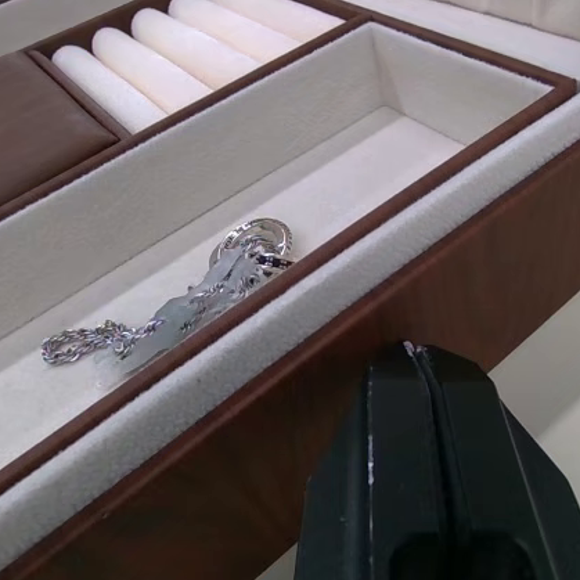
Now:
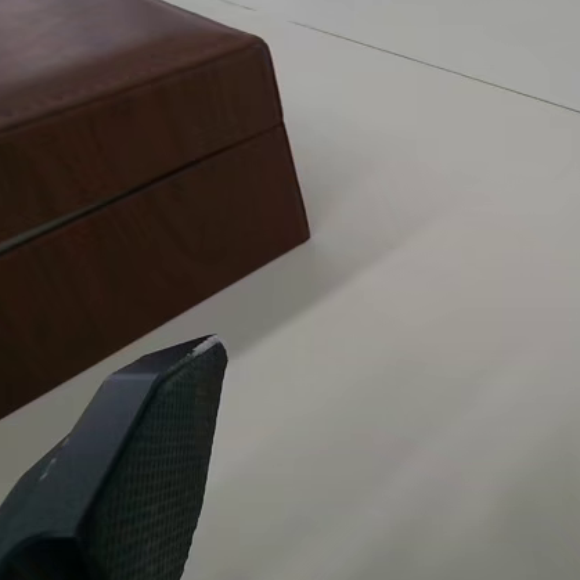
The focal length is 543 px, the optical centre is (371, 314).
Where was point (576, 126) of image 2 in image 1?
out of view
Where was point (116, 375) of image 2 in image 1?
on the gripper
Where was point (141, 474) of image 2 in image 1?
on the gripper
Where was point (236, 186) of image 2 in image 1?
[536, 236]
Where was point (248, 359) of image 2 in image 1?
hidden
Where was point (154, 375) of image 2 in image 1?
on the gripper
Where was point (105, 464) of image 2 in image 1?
on the gripper
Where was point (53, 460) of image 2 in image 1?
on the gripper
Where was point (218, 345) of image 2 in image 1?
on the gripper
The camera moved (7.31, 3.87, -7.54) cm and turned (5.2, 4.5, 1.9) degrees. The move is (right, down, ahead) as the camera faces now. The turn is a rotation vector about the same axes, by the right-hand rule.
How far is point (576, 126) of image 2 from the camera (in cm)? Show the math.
Match in image 1: out of view, so can't triangulate
Depth ~ 24.0 cm
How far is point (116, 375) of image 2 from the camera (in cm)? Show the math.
Match in image 1: it moves with the camera, so can't triangulate
Depth ~ 7.4 cm
